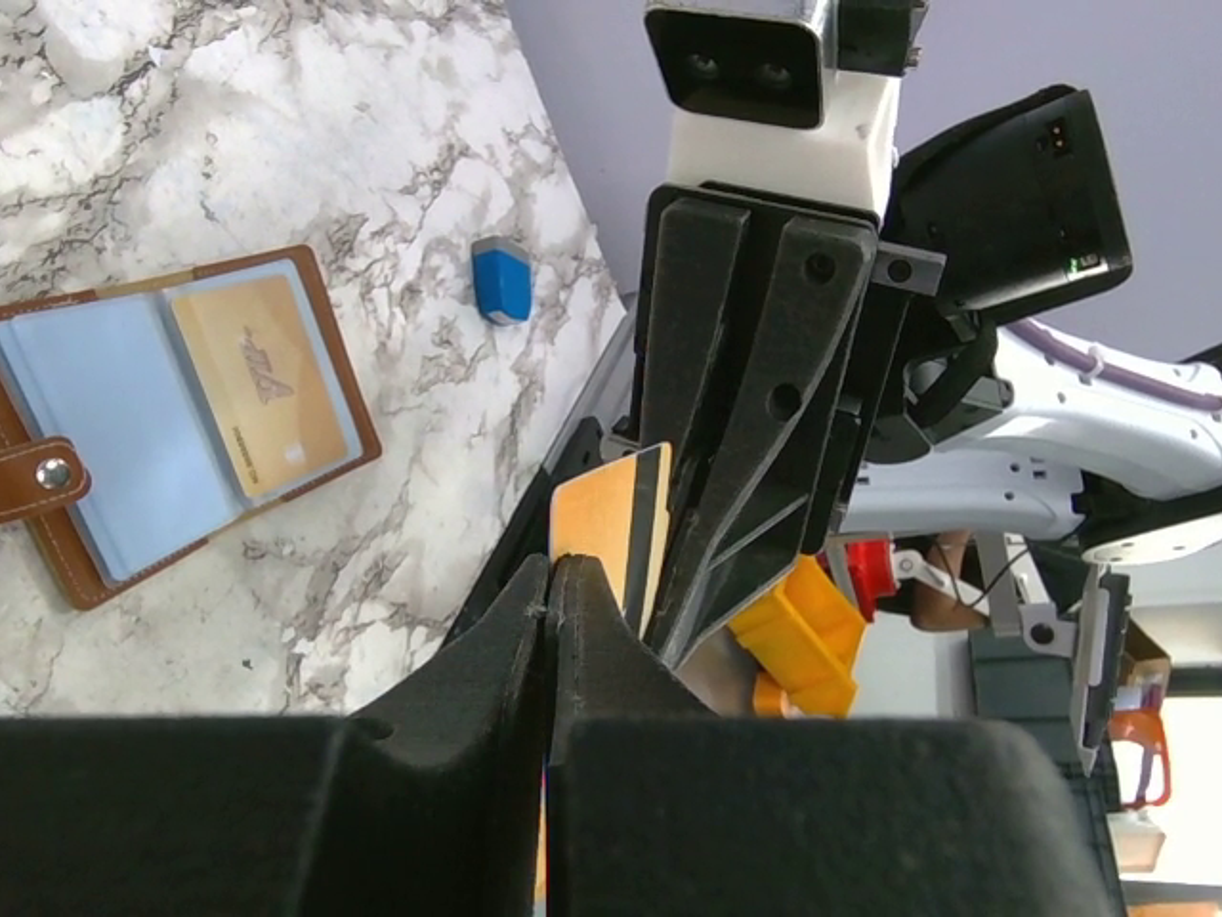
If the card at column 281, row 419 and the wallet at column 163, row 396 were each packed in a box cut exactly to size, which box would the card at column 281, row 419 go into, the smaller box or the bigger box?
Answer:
The smaller box
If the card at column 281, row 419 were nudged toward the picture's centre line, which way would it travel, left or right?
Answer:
Right
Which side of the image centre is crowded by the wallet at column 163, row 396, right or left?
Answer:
Left
